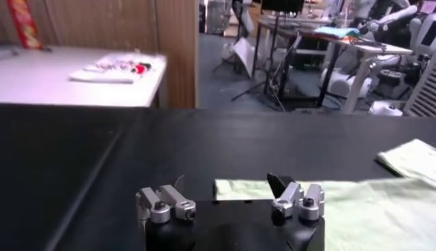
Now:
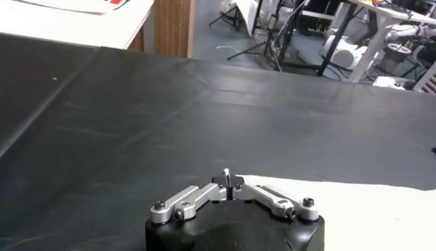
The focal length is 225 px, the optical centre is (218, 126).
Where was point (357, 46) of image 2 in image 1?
[349, 76]
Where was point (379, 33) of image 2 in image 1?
[362, 65]
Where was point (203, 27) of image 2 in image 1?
[207, 74]
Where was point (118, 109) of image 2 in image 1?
[153, 148]
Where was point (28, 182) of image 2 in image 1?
[110, 192]
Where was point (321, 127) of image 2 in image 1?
[293, 148]
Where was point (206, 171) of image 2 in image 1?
[212, 180]
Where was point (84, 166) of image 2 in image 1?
[139, 182]
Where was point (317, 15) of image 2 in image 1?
[310, 52]
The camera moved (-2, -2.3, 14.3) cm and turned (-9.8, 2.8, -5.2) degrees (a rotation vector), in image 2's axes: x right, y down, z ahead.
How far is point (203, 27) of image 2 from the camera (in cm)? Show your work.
Match in image 1: (207, 74)
Lens distortion: small
Without the rotation = (207, 74) rotated by (9.8, -2.8, 5.2) degrees = (202, 30)
Disparity in y = 30 - 27 = 3 px, too small to triangulate
Depth: about 292.3 cm
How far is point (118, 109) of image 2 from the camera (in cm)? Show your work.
Match in image 1: (153, 148)
Lens distortion: small
Without the rotation = (153, 148) rotated by (9.8, -2.8, 5.2) degrees = (141, 103)
Disparity in x = 141 - 118 = 23 px
Pixels from centre = 141 - 218 = -77 px
Depth = (focal length * move right - pixels from centre * move ahead) / disparity = (225 * (-2) - (-77) * 14.3) / 23 = (-450 - (-1101.1)) / 23 = 651.1 / 23 = 28.3 cm
